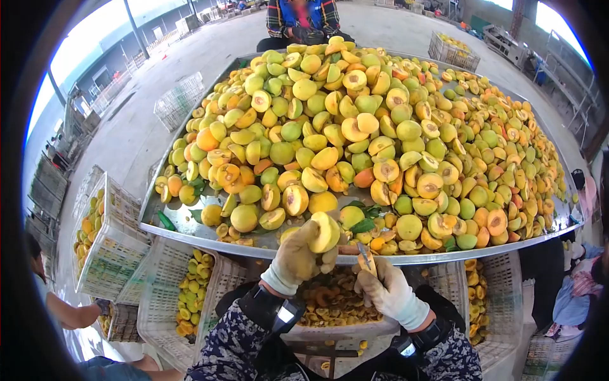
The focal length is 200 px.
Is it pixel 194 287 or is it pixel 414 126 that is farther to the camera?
pixel 194 287

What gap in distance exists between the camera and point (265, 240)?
44.6 cm

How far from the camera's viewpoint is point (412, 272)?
2.464 feet

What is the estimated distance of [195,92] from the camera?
1.259 metres

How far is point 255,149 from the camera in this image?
1.498 ft

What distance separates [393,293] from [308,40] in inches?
43.84

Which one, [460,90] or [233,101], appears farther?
[460,90]

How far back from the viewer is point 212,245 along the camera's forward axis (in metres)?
0.400

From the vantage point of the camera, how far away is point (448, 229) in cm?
38.2

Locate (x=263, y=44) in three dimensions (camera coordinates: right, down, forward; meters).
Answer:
(-0.357, -0.938, 0.936)

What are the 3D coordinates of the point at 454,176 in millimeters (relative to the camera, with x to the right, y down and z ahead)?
(349, -43, 419)

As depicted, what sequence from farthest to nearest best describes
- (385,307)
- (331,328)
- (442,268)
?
(442,268) → (331,328) → (385,307)

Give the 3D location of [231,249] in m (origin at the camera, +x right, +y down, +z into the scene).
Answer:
(-0.198, 0.127, 0.393)

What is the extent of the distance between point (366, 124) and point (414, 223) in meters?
0.254

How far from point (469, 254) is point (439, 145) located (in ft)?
0.928

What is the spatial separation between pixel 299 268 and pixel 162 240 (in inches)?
27.46

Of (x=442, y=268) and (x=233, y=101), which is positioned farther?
(x=442, y=268)

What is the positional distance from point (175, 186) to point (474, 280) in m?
1.224

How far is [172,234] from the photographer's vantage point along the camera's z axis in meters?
0.405

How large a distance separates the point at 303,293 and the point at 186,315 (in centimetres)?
60.0

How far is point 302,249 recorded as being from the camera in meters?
0.303

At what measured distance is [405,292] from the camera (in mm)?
244

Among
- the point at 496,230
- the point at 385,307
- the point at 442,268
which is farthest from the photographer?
the point at 442,268
